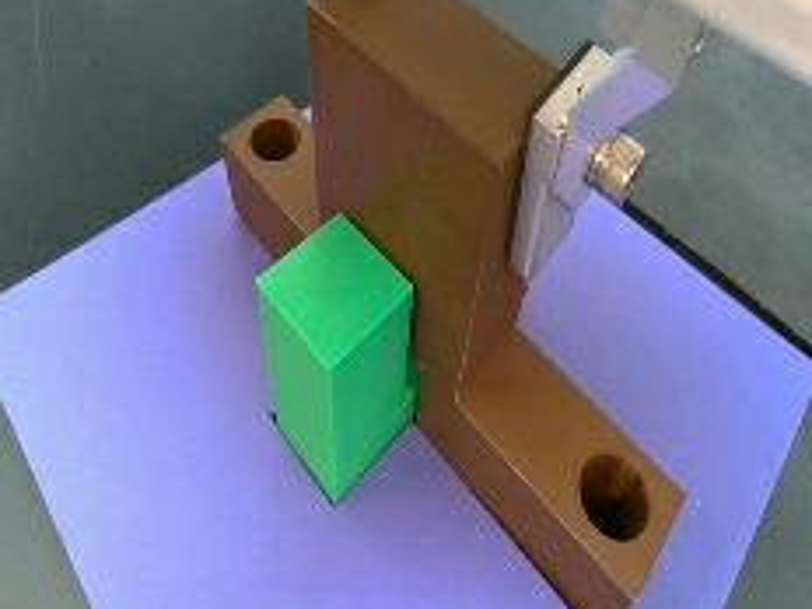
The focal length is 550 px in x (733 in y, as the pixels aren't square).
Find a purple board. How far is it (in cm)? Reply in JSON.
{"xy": [127, 372], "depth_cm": 18.7}
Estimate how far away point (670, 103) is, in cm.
32.4
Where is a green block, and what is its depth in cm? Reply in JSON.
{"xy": [334, 309], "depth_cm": 14.2}
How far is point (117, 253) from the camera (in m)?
0.215
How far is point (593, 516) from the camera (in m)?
0.172
